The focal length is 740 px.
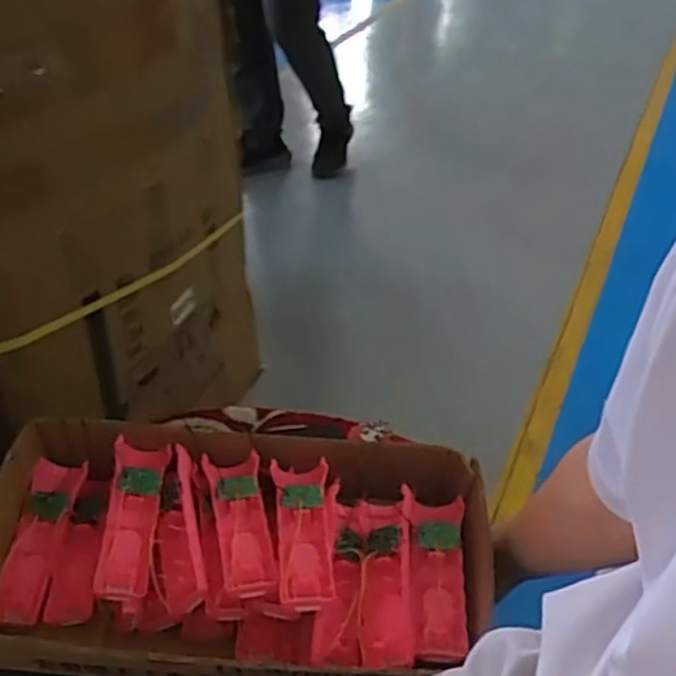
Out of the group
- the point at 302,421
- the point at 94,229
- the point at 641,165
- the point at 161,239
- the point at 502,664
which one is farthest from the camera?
the point at 641,165

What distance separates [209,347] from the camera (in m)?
1.248

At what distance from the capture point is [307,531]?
634 millimetres

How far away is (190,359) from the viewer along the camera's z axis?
1197mm

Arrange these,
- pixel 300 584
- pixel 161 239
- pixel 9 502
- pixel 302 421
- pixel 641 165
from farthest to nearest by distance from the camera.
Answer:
1. pixel 641 165
2. pixel 161 239
3. pixel 302 421
4. pixel 9 502
5. pixel 300 584

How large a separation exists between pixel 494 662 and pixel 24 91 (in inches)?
26.56

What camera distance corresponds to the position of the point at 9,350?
2.787 feet

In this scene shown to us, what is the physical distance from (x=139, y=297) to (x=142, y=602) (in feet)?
1.588

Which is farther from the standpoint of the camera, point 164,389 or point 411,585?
point 164,389

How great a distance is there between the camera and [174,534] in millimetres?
653

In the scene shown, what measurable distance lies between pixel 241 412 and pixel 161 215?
340 mm

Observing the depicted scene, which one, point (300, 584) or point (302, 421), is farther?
point (302, 421)

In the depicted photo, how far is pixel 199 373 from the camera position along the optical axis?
1236 mm

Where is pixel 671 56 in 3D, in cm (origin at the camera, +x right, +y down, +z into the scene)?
(115.1, -97.1, 255.5)

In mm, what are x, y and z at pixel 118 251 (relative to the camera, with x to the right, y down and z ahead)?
(-306, -121, 1027)

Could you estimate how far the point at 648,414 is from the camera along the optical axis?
0.884 feet

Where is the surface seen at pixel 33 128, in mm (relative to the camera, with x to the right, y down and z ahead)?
(-329, -226, 792)

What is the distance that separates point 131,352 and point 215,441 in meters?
0.361

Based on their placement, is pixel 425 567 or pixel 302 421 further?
pixel 302 421

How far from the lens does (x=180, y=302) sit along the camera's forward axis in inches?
43.19

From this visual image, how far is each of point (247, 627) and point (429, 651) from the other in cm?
15.3

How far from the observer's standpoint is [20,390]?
874mm

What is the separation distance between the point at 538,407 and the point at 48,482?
1.091 m
